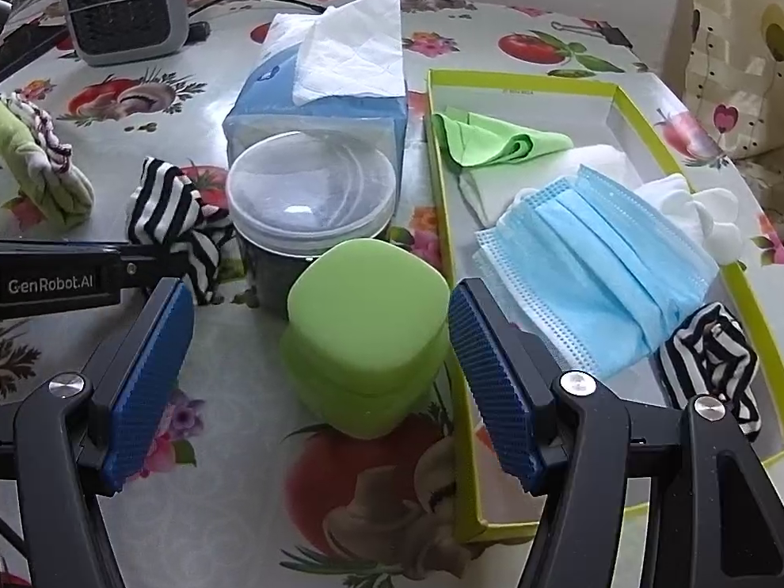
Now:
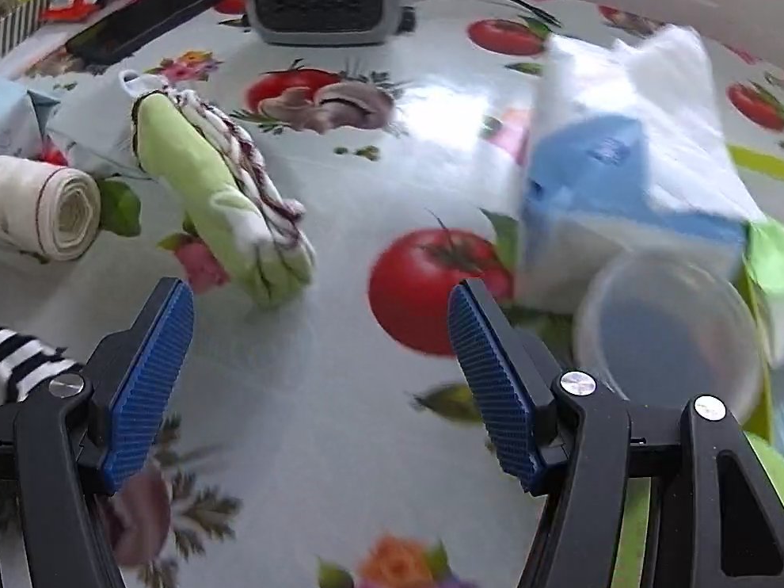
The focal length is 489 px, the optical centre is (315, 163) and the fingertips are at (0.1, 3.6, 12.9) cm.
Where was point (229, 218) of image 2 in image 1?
[25, 158]
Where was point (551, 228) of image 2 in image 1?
[231, 134]
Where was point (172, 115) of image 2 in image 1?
[0, 108]
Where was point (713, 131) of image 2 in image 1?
[393, 52]
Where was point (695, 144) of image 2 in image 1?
[369, 62]
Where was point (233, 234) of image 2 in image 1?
[27, 168]
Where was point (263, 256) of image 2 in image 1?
[49, 182]
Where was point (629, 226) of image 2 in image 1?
[278, 119]
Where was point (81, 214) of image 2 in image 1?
out of view
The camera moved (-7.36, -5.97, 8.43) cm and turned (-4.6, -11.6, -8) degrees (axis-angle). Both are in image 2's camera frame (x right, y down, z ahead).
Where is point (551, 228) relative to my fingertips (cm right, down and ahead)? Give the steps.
In image 1: (231, 134)
Lens distortion: too large to triangulate
Depth ≈ 15.4 cm
Right of the camera ≈ 8.2 cm
Down from the camera ≈ 2.2 cm
Offset = (right, down, depth) − fingertips = (8.2, 2.2, 15.4) − (0.1, 3.6, 12.9) = (8.1, -1.4, 2.5) cm
Would the fingertips close on that exact spot? no
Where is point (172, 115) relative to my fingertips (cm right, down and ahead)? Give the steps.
In image 1: (0, 108)
Lens distortion: too large to triangulate
Depth ≈ 21.0 cm
Right of the camera ≈ -6.4 cm
Down from the camera ≈ -2.2 cm
Offset = (right, down, depth) − fingertips = (-6.4, -2.2, 21.0) − (0.1, 3.6, 12.9) = (-6.5, -5.8, 8.1) cm
Would the fingertips close on that exact spot? no
